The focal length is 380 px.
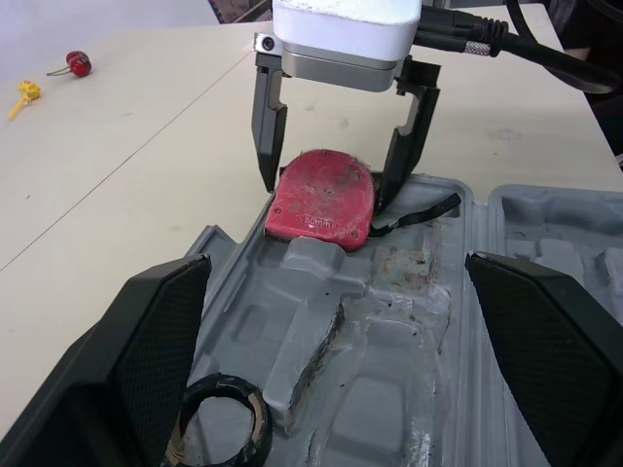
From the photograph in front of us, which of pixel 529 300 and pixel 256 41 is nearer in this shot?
pixel 529 300

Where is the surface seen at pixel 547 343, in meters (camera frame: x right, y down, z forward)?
(0.043, 0.020, 0.068)

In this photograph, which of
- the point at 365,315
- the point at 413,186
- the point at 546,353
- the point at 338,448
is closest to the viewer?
the point at 546,353

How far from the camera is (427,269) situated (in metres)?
0.208

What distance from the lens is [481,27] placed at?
15.3 centimetres

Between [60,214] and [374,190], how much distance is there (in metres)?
0.284

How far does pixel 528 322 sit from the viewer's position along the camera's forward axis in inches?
2.91

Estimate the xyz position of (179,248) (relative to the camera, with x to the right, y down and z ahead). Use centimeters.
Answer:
(-9.5, 1.0, 27.9)

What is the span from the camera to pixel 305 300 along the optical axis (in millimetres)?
201

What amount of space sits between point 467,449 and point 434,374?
0.127 feet

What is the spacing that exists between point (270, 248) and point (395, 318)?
8.7 cm

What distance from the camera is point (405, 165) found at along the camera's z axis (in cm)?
21.2

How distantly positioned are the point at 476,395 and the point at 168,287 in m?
0.124

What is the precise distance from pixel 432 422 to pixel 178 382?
0.117 metres

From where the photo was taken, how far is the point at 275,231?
0.228m

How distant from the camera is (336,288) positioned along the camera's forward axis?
7.97 inches

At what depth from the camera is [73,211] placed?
0.338 metres

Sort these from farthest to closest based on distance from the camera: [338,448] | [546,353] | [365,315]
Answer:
[365,315] → [338,448] → [546,353]

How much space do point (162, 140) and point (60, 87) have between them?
1.127 feet

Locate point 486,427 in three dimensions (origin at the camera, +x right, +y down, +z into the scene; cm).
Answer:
(6.3, 6.9, 13.4)

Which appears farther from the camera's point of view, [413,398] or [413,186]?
[413,186]

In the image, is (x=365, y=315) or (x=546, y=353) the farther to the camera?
(x=365, y=315)

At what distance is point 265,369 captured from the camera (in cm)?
17.7
